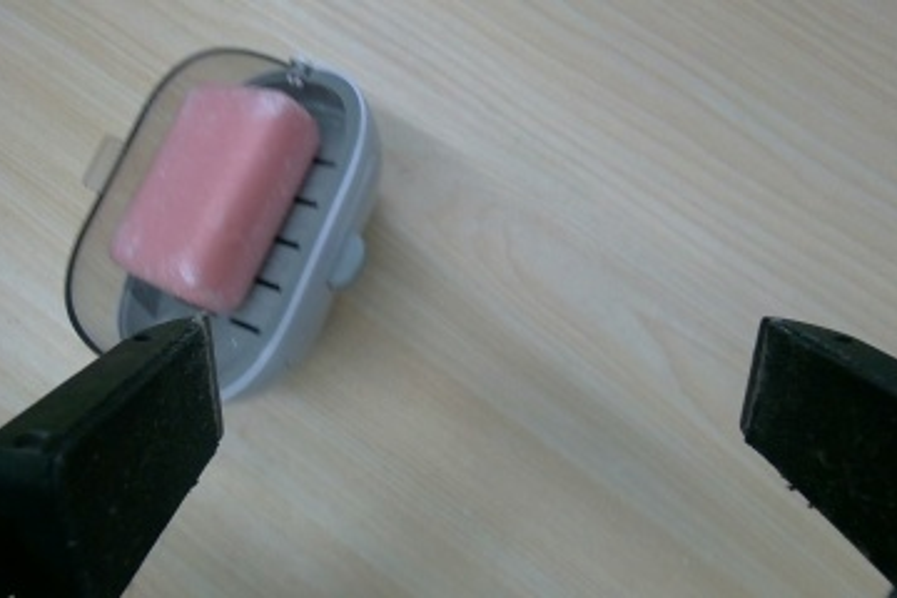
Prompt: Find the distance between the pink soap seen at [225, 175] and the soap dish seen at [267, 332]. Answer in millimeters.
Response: 54

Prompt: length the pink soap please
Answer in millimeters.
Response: 74

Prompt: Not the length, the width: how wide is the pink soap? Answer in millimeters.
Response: 48

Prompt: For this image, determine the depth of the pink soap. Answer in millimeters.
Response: 179

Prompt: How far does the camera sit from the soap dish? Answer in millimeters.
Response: 183

